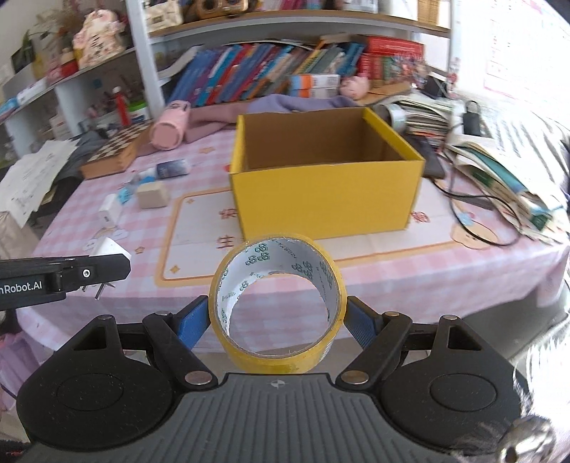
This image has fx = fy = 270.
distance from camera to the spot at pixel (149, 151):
64.8 cm.
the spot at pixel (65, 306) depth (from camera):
34.0 cm.
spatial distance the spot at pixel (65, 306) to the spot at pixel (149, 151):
47.2 cm.
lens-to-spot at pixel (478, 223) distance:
36.8 cm.
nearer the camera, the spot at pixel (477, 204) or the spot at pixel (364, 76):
The spot at pixel (477, 204).
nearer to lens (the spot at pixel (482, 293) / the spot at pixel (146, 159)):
The spot at pixel (482, 293).
